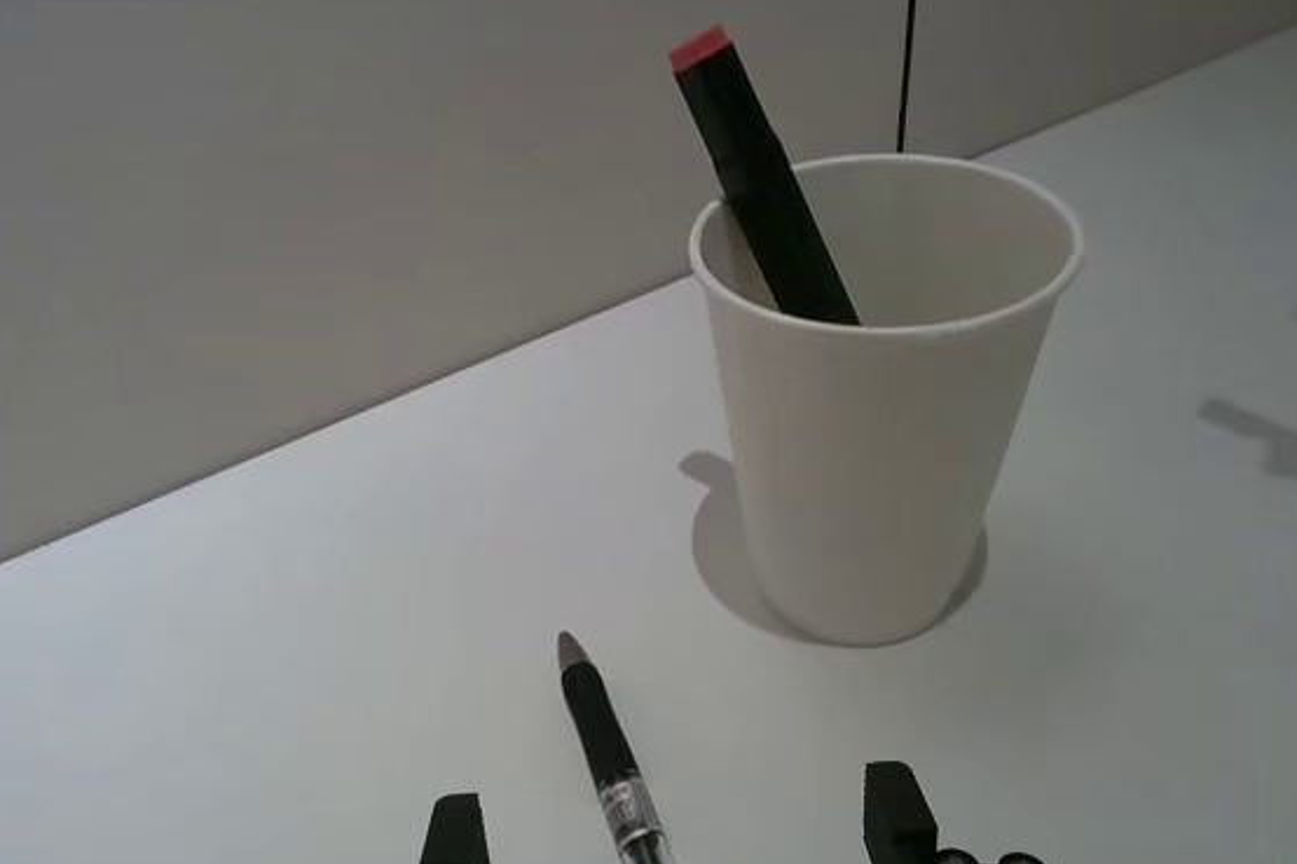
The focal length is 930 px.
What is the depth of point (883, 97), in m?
0.450
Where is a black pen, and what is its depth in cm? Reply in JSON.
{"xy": [614, 790], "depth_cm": 24.9}
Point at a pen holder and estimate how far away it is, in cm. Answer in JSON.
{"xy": [879, 413], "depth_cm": 20.8}
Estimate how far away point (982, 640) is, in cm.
28.8
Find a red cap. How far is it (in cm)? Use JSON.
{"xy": [701, 50], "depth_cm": 21.2}
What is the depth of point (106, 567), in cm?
32.4
